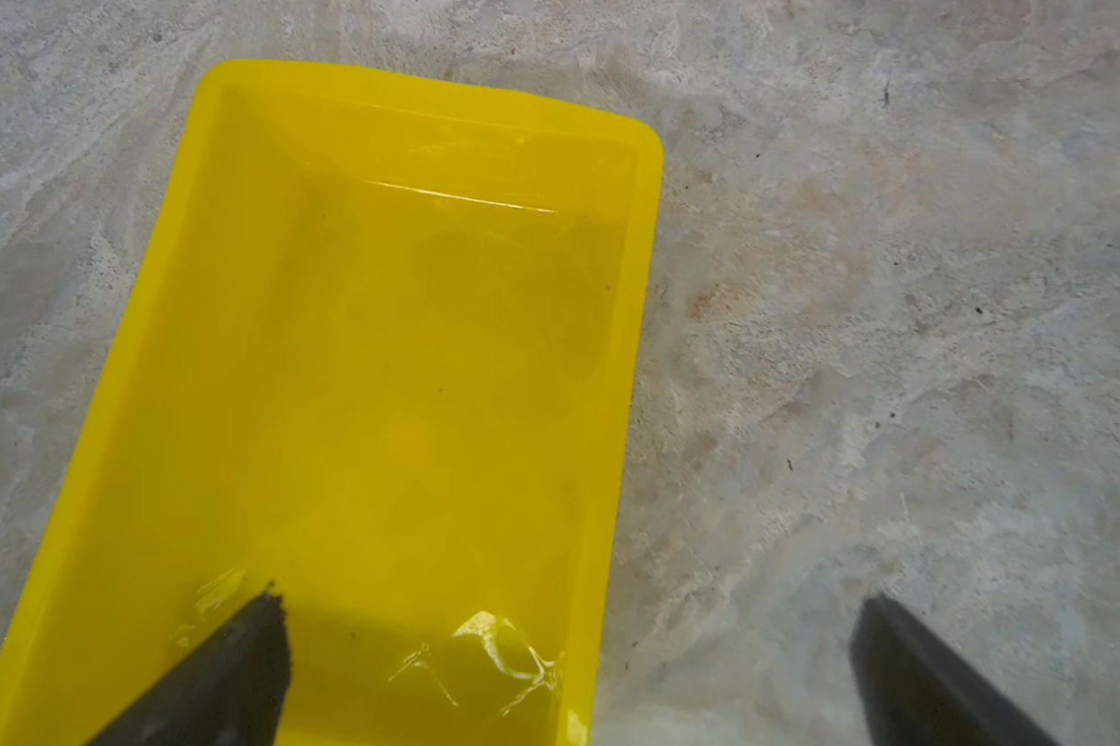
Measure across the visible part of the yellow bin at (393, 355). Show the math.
Physical size: about 17.6 cm
Edge pixels: (81, 435), (619, 504)
Size in the image = sqrt((619 - 81)^2 + (504 - 435)^2) = 542 px
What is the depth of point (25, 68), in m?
0.320
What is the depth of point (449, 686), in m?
0.240
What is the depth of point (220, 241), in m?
0.240
